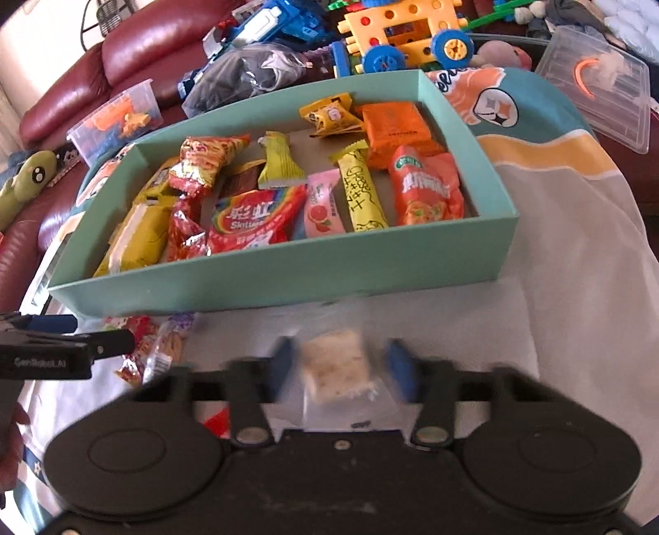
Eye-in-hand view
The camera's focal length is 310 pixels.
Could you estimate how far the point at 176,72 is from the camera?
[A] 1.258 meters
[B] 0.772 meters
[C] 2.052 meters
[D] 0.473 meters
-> [B]
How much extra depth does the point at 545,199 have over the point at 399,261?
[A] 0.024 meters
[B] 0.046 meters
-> [B]
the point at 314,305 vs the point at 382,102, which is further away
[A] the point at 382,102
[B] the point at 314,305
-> [A]
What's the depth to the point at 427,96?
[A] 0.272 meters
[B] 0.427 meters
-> [A]
